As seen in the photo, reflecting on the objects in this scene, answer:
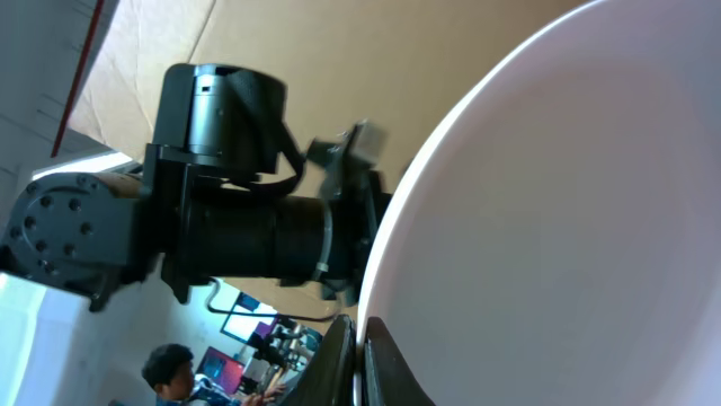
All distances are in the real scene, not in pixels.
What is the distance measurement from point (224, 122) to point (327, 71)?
0.457 meters

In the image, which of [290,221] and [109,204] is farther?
[290,221]

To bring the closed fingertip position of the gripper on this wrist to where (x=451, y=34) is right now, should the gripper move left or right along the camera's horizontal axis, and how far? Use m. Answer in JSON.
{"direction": "right", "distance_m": 0.158}

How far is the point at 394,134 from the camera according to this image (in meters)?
0.653

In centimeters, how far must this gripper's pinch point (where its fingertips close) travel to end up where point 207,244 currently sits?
14.7

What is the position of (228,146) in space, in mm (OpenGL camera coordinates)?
(-74, 32, -209)

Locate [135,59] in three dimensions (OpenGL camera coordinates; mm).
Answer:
(-383, 246, -625)

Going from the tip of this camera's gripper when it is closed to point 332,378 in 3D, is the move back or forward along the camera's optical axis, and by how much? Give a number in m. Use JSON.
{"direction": "back", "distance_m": 0.032}

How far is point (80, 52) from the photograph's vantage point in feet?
7.973

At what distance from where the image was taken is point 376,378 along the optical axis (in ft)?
0.206

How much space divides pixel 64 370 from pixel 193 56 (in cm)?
55.2

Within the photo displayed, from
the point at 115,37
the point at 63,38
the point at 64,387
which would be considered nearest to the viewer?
the point at 64,387

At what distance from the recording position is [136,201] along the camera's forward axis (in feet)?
0.639

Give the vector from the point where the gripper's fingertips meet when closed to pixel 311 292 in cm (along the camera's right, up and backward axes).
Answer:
(-8.6, -13.6, -59.1)

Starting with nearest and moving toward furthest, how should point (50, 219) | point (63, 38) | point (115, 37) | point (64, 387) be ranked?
point (50, 219) → point (64, 387) → point (115, 37) → point (63, 38)

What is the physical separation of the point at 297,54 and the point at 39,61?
2798 mm

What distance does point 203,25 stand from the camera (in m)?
0.612

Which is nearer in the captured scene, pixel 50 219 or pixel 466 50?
pixel 50 219

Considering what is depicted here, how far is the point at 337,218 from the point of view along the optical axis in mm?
247

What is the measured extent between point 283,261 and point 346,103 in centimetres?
46.2

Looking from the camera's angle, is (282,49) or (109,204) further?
(282,49)

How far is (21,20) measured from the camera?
2.362 meters

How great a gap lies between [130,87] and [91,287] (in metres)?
0.561

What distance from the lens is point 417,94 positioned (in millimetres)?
636

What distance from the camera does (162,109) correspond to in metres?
0.212

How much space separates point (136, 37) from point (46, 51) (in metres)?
2.576

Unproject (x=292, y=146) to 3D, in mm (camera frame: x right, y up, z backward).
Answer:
(-42, 36, -235)
